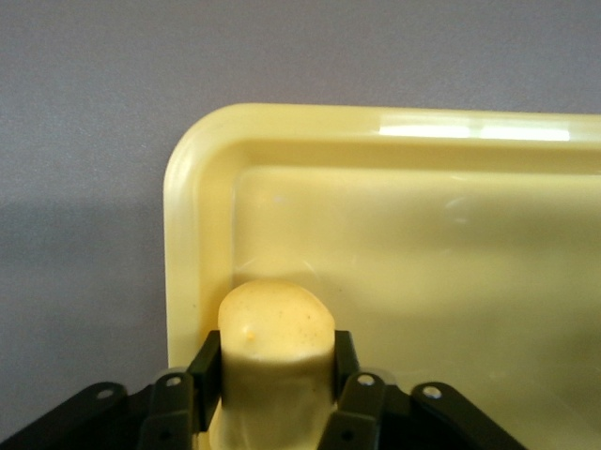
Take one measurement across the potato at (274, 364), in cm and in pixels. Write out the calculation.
True size ≈ 4.2 cm
Edge pixels: (222, 364), (333, 364)
Size in pixels = 333 - 222 = 111 px
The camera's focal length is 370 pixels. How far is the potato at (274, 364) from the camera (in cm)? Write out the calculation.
Distance = focal length * true size / size in pixels = 370 * 4.2 / 111 = 14.0 cm
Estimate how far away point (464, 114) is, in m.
0.158
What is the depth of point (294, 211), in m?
0.188
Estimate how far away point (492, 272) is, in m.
0.193
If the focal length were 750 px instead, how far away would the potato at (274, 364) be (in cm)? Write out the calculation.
Distance = focal length * true size / size in pixels = 750 * 4.2 / 111 = 28.4 cm
